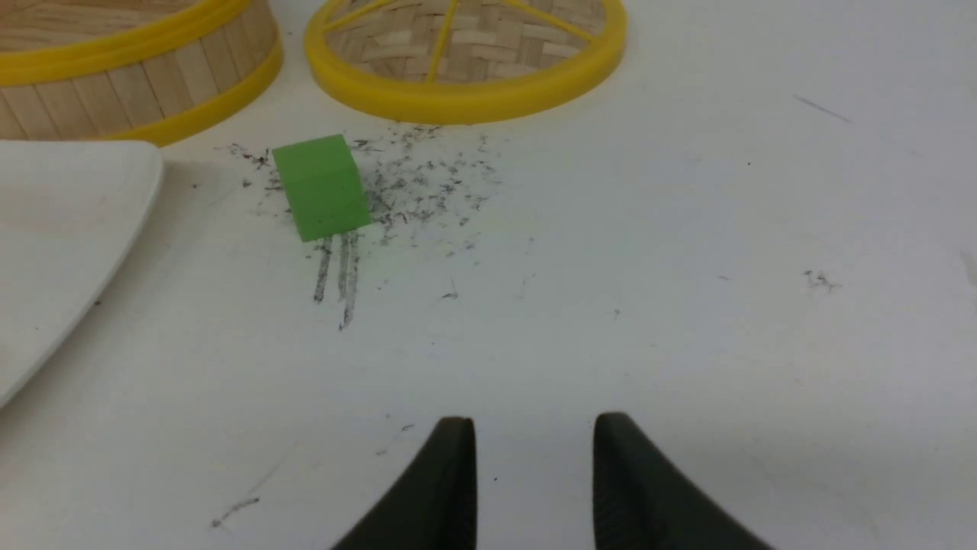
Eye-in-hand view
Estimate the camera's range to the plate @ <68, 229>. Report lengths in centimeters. Close to 34.5 cm.
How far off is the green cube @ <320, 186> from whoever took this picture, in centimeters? About 32.4 cm.
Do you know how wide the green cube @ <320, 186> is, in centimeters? Maybe 3.5 cm.
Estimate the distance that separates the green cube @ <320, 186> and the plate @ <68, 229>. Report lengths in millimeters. Roughly 133 mm in a straight line.
